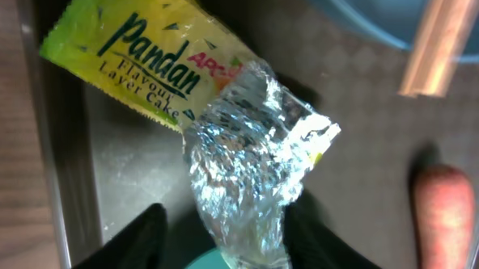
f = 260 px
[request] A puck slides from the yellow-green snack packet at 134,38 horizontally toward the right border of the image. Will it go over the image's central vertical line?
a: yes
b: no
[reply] a
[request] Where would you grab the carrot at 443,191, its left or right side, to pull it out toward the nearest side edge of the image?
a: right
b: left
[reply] a
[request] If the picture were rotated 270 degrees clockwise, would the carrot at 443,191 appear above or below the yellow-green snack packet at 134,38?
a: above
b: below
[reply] a
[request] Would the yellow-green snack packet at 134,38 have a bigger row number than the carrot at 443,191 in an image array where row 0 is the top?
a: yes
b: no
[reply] b
